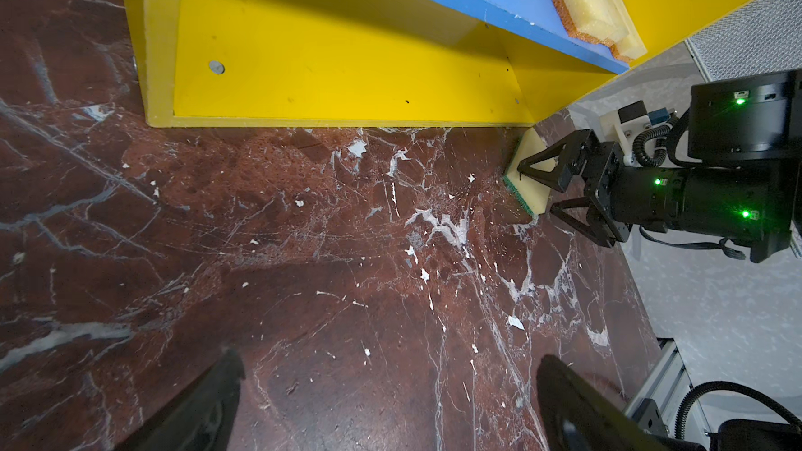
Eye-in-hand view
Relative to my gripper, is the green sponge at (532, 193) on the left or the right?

Right, that's it.

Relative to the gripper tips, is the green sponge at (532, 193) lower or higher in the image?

In the image, the green sponge at (532, 193) appears higher than the gripper tips.

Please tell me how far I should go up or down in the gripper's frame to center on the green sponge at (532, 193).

Go 9.6 centimetres down.

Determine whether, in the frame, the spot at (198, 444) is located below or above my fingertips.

In the frame, the spot at (198, 444) is below the fingertips.

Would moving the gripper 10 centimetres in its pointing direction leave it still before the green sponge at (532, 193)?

yes

